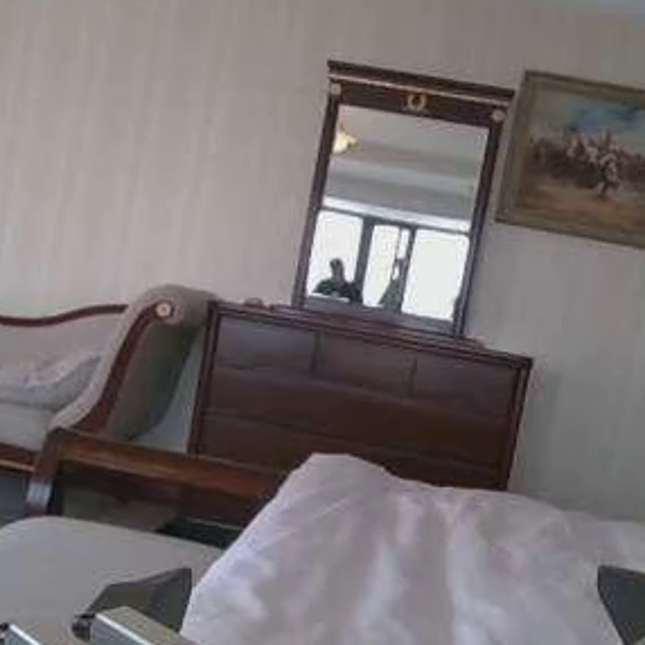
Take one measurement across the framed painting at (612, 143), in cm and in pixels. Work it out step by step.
True span: about 58.2 cm
Edges: (596, 237), (623, 88)
Span in pixels = sqrt((623 - 596)^2 + (237 - 88)^2) = 151 px
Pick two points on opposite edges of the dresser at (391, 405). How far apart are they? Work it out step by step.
True span: about 111.6 cm
Edges: (202, 375), (518, 426)
Span in pixels = sqrt((518 - 202)^2 + (426 - 375)^2) = 320 px
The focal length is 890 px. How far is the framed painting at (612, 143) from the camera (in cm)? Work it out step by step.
Depth = focal length * true span / span in pixels = 890 * 58.2 / 151 = 343.0 cm
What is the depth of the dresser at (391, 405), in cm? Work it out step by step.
Depth = focal length * true span / span in pixels = 890 * 111.6 / 320 = 310.4 cm
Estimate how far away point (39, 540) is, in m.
1.47
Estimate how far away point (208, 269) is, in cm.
357.3
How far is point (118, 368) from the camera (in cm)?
287.9
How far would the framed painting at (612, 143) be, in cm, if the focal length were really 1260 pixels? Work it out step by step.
Depth = focal length * true span / span in pixels = 1260 * 58.2 / 151 = 485.6 cm
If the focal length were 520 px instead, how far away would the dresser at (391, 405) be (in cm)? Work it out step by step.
Depth = focal length * true span / span in pixels = 520 * 111.6 / 320 = 181.3 cm
